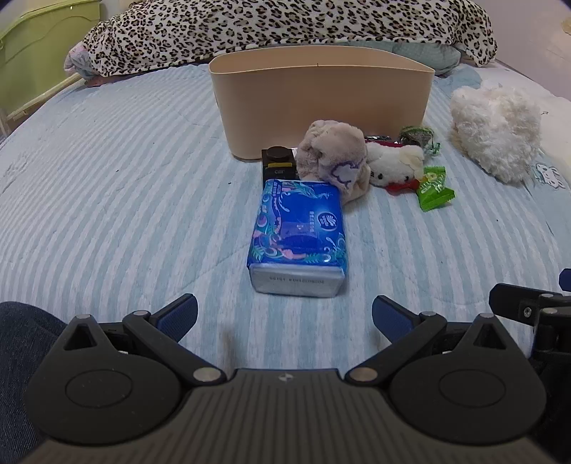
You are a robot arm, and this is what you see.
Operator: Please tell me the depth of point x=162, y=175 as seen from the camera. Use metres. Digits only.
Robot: 0.308
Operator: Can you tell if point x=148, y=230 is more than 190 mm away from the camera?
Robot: yes
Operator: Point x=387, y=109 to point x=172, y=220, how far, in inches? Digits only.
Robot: 11.1
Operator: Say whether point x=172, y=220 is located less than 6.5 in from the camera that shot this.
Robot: no
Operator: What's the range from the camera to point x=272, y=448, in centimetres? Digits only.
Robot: 3.8
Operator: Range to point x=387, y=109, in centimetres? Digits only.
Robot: 29.0
